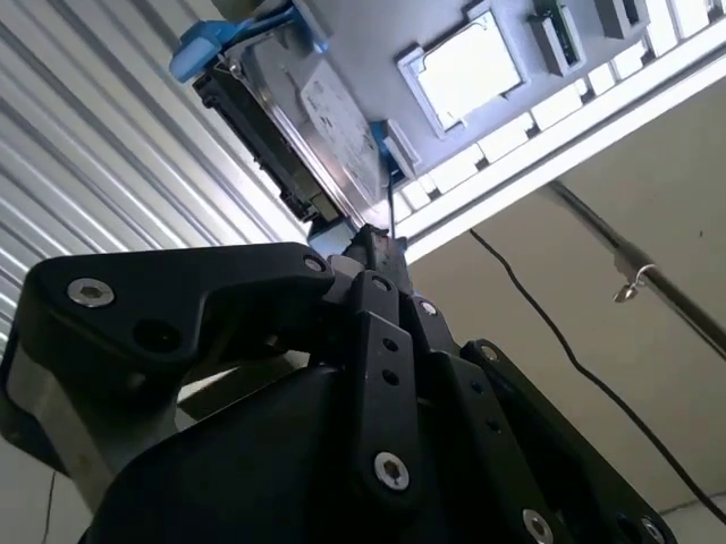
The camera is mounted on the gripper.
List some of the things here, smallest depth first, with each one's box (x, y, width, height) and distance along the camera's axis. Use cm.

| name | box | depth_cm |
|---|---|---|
| grey plastic tray | [228, 0, 420, 210] | 26.8 |
| metal pole | [550, 180, 176, 179] | 47.8 |

